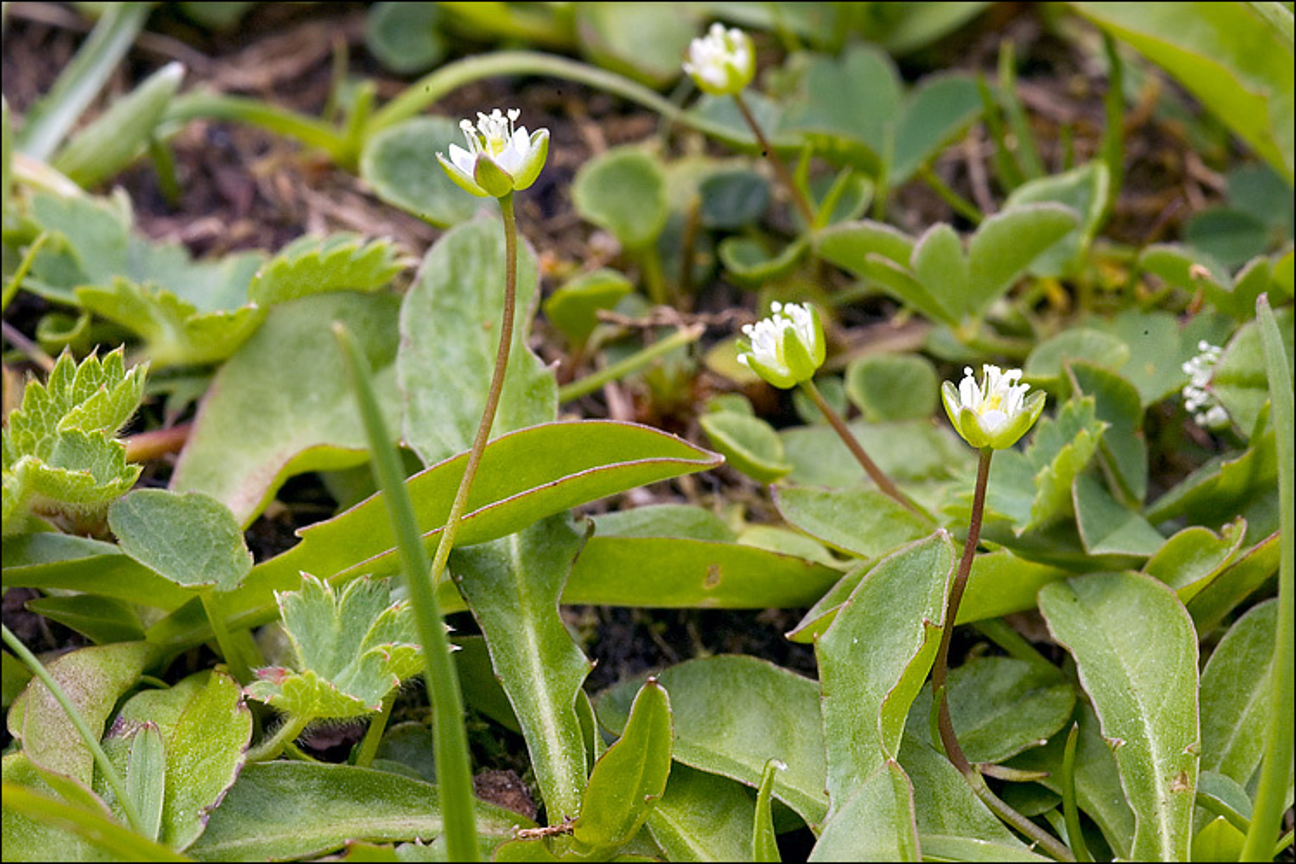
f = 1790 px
Find the depth of the white flower @ (496, 156).
Maybe 9.7 cm.
need distance the white flower @ (496, 156) to the flowering stem @ (859, 450)
It's about 3.1 cm.
